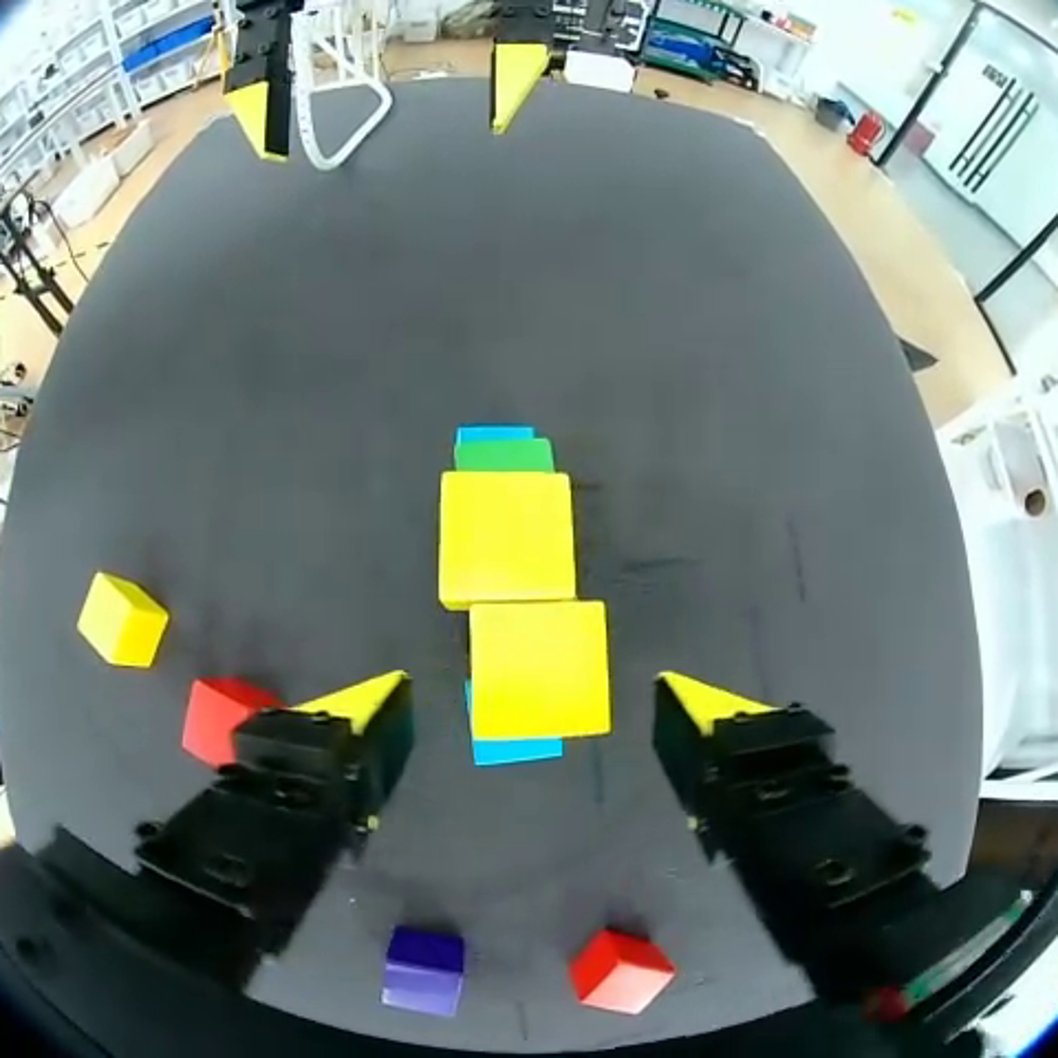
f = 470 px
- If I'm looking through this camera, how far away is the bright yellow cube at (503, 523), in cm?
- around 10cm
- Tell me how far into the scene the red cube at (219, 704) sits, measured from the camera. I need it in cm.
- around 13cm
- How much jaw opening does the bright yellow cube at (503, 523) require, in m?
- around 0.03m
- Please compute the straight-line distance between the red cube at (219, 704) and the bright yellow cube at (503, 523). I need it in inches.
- around 5in
